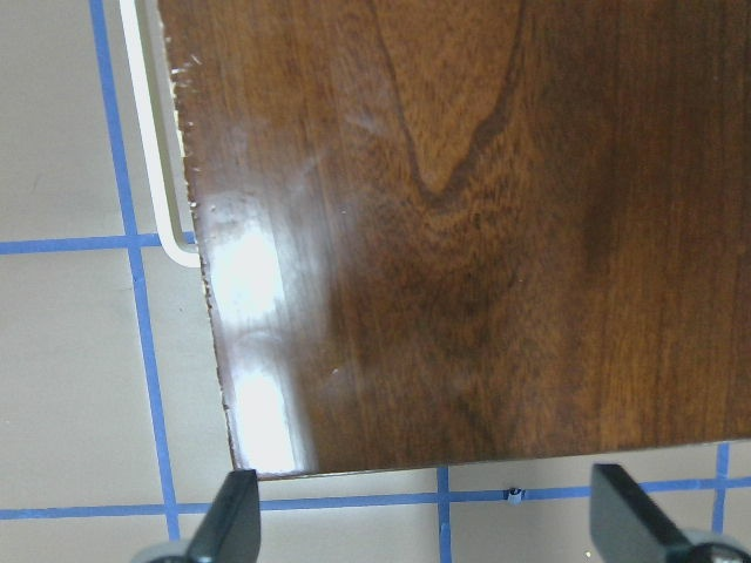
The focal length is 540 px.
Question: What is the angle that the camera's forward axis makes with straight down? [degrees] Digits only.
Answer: 11

